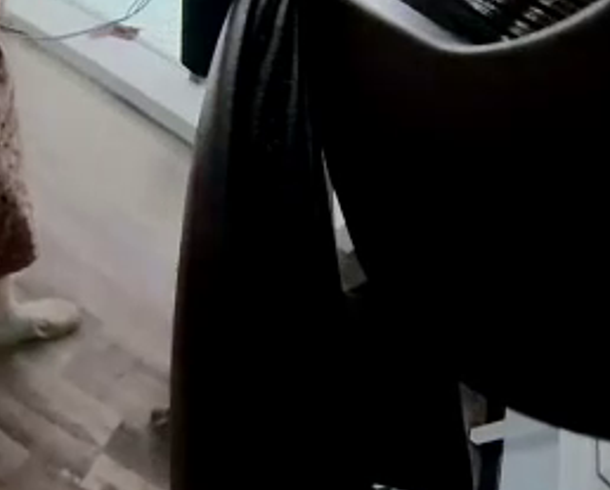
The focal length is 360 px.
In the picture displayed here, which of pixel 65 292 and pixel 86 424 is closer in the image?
pixel 86 424

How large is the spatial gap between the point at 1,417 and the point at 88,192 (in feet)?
2.53

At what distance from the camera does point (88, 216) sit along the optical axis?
110.5 centimetres

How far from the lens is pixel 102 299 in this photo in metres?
0.97

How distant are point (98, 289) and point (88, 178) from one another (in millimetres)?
454

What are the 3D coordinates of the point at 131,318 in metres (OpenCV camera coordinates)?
(-0.514, 0.205, 0.983)

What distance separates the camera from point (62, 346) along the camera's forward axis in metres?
0.83

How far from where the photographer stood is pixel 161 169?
54.79 inches

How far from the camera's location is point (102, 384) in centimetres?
83.0

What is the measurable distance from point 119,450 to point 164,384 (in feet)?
0.71

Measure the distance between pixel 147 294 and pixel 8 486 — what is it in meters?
0.65

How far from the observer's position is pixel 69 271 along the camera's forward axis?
3.169ft

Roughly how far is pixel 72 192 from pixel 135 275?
0.39 meters

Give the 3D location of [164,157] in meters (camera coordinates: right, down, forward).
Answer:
(-0.578, -0.370, 1.436)

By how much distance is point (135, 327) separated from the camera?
97.3cm

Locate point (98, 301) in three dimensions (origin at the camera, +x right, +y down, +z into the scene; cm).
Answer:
(-60.5, 15.1, 95.8)

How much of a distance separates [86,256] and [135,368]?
38.6cm

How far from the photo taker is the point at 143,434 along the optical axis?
804 mm

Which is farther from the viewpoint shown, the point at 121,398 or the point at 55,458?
the point at 121,398

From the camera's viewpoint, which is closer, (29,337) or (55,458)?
(55,458)

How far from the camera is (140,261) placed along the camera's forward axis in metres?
1.11
